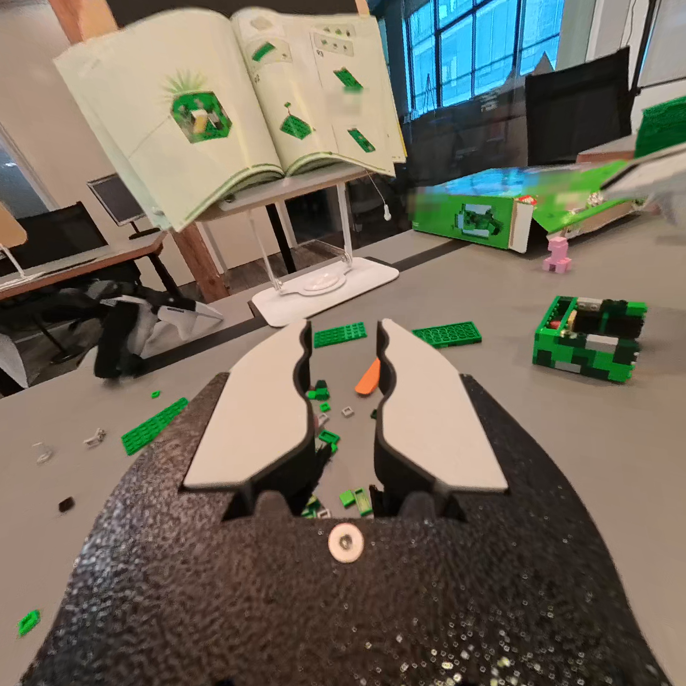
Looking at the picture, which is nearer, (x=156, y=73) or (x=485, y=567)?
(x=485, y=567)

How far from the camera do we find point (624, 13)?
267.2 centimetres

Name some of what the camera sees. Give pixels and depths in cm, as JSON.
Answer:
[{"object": "box", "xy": [478, 219], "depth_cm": 47.6}, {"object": "manual", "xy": [222, 100], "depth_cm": 30.9}, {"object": "grey table", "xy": [550, 422], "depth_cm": 20.0}, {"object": "orange separator", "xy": [369, 378], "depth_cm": 26.9}, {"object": "cube", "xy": [586, 343], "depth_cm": 21.0}]

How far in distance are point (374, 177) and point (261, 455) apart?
3.74m

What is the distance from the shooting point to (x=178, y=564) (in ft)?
0.15

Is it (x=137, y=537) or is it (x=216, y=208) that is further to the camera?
(x=216, y=208)

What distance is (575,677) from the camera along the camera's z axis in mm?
37

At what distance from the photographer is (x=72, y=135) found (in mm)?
2592

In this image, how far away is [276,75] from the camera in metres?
0.33

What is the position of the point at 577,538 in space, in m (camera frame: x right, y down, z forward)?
(0.044, 0.037, 0.054)

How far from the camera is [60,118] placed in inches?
99.24

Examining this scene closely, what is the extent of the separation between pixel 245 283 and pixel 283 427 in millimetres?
3175

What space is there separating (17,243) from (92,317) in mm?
835

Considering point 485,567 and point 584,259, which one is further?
point 584,259

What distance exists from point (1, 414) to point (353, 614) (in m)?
0.57

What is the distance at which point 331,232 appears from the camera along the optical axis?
154.59 inches

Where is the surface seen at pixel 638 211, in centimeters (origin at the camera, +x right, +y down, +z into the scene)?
(47.9, -21.3, 46.6)

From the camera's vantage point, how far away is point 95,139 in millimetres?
2647
